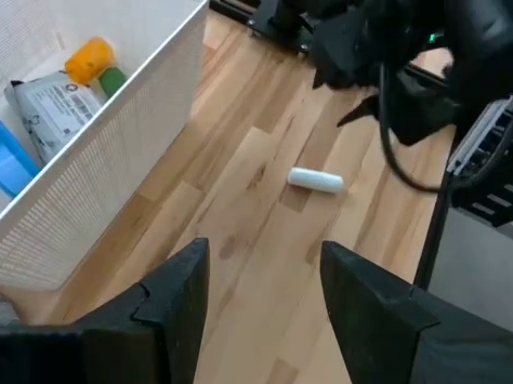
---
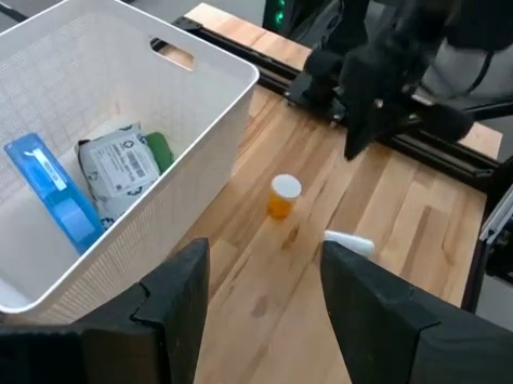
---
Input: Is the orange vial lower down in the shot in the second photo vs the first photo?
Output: yes
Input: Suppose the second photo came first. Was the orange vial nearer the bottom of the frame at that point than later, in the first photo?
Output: yes
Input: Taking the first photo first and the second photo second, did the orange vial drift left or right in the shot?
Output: right
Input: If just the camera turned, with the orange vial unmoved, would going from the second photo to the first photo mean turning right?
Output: yes
